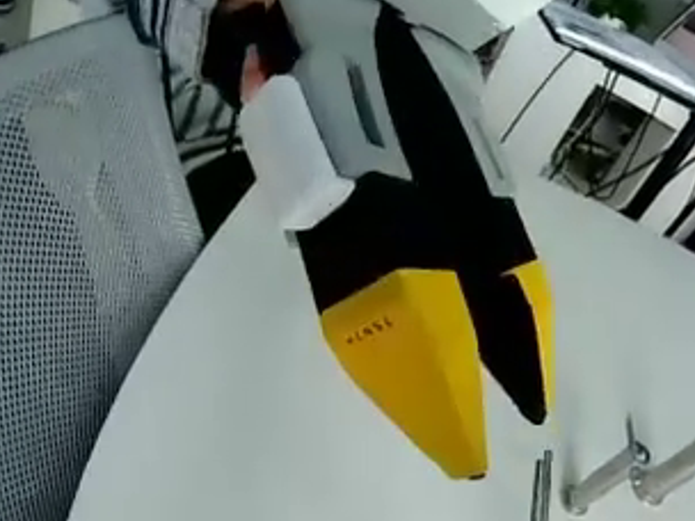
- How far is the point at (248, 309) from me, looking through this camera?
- Around 28.5 cm.
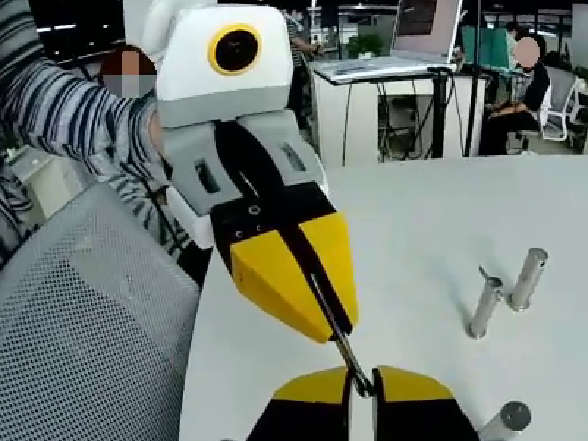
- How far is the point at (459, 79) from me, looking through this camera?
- Around 162.5 cm.
